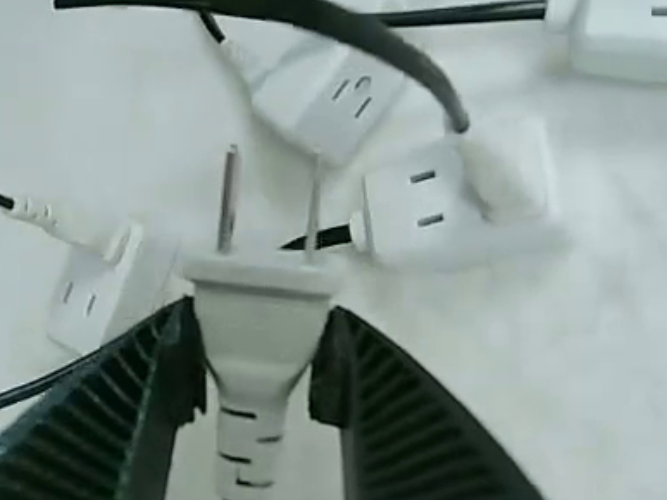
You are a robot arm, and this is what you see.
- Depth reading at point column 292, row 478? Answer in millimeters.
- Around 225mm.
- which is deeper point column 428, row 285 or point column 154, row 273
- Point column 154, row 273.
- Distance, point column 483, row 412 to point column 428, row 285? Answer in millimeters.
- Around 36mm.
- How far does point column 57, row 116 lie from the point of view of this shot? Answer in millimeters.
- Around 306mm.
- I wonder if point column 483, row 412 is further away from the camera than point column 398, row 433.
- Yes.
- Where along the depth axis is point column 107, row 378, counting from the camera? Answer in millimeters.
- Around 111mm.
